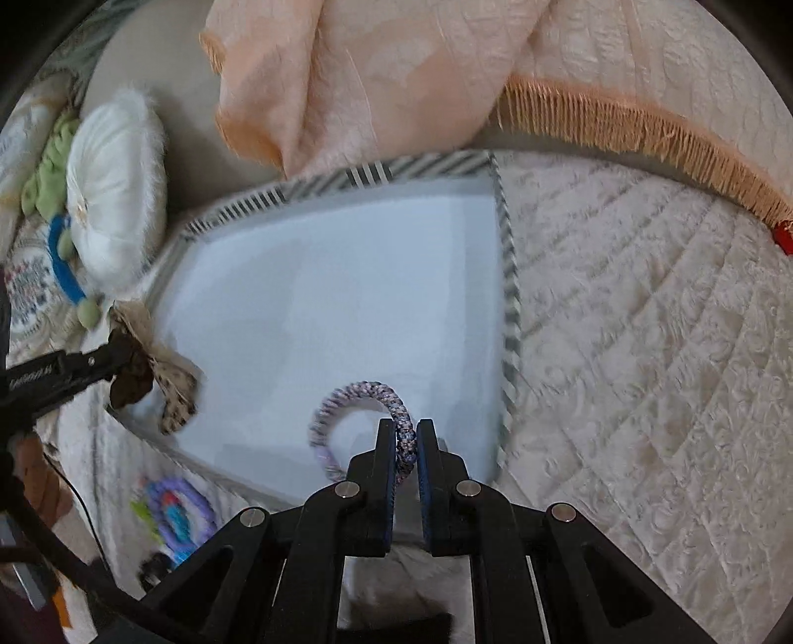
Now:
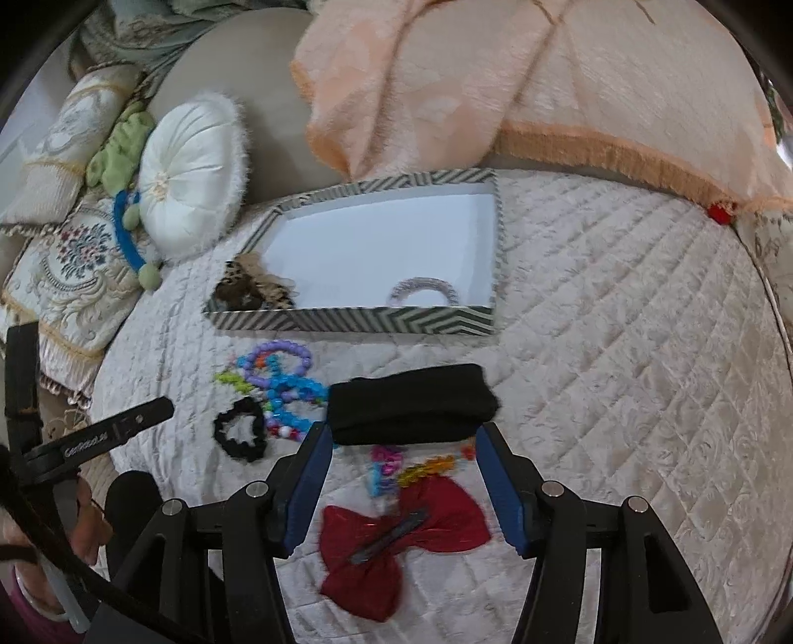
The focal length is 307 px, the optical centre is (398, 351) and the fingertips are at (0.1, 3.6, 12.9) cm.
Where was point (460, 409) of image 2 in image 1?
out of view
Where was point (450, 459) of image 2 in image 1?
out of view
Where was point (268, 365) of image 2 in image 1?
[172, 516]
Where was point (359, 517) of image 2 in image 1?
out of view
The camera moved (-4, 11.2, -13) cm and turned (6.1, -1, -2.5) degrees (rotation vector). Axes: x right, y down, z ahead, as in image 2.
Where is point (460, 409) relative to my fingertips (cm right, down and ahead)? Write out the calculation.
Match in image 1: out of view, so can't triangulate
Estimated depth: about 16.6 cm
Right of the camera = (x - centre x) * depth / focal length = (460 - 398) * 16.6 / 307 = 3.4 cm
Down from the camera = (y - centre y) * depth / focal length = (409 - 351) * 16.6 / 307 = 3.1 cm
Offset = (right, down, depth) - fingertips = (3.4, 3.1, 16.6) - (0.1, 3.6, 12.9) = (3.3, -0.5, 3.7) cm
Between the fingers? no
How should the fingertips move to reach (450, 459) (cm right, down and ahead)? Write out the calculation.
Match in image 1: out of view, so can't triangulate
Estimated depth: about 17.9 cm
Right of the camera: about 3.2 cm
Down from the camera: about 6.6 cm
Offset = (right, down, depth) - fingertips = (3.2, 6.6, 17.9) - (0.1, 3.6, 12.9) = (3.1, 3.0, 5.0) cm
Between the fingers? no
